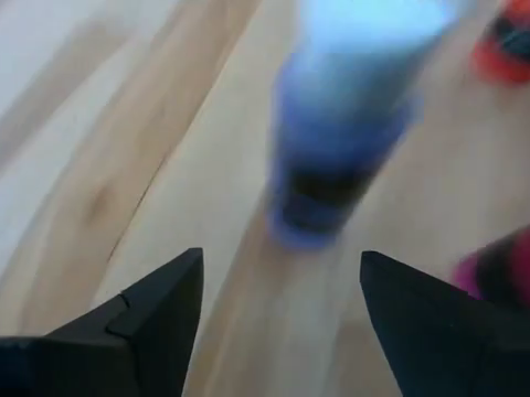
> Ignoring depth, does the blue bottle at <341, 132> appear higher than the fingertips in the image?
Yes.
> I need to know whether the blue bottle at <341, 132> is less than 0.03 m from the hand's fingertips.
No
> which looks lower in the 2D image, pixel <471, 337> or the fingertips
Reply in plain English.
Pixel <471, 337> is lower in the 2D image.
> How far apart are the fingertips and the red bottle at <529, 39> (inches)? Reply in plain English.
The gap from the gripper tips to the red bottle at <529, 39> is around 6.0 in.
